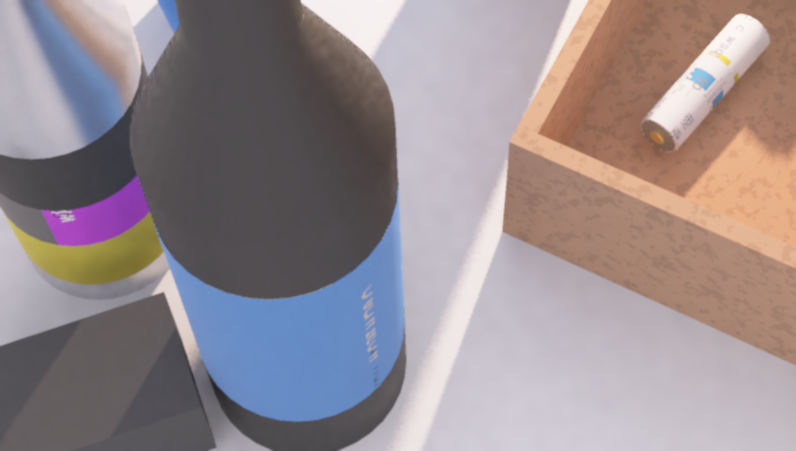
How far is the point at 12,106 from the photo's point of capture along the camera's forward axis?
520 millimetres

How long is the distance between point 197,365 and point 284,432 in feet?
0.190

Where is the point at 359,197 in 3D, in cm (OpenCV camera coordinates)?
(-1.1, -0.8, 45.5)

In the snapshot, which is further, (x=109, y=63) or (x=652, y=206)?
(x=652, y=206)

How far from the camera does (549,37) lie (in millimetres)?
698

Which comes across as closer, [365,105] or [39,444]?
[365,105]

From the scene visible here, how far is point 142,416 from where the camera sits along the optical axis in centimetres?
57.9

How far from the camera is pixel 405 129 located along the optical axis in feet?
2.230

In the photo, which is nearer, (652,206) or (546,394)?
(652,206)

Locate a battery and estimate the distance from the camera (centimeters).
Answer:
[705,83], 66.2 centimeters

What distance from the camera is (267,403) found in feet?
1.870

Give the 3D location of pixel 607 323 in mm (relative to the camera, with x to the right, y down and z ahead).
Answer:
(82, 38, 640)

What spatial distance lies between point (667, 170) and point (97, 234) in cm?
23.0

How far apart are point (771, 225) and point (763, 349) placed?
5.3cm

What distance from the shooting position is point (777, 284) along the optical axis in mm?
583

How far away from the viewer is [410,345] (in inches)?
25.12

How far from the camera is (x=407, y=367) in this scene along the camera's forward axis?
2.080 ft

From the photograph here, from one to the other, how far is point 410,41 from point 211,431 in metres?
0.189
